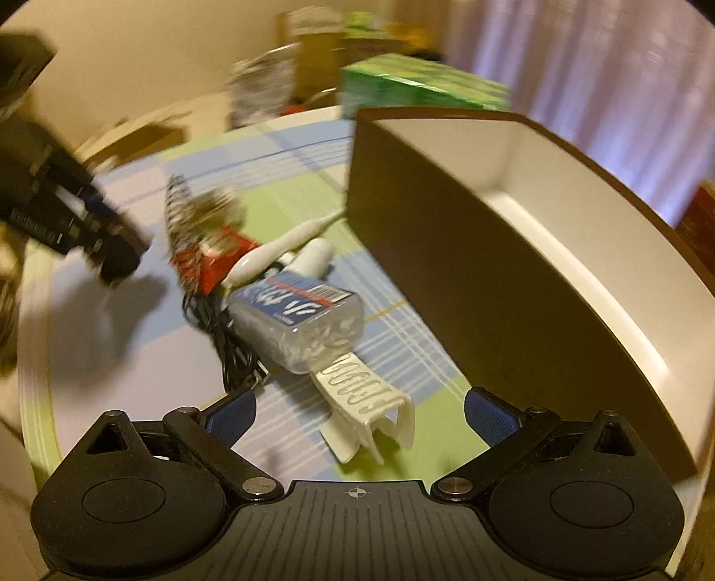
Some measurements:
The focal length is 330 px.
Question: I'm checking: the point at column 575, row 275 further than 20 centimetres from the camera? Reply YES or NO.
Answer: YES.

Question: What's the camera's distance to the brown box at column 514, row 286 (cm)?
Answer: 16.4

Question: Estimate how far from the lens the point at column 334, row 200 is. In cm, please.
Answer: 35.0

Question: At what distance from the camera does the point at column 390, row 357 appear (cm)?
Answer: 23.6

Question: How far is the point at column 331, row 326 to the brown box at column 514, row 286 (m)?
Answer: 0.101

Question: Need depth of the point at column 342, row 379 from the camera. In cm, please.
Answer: 17.1

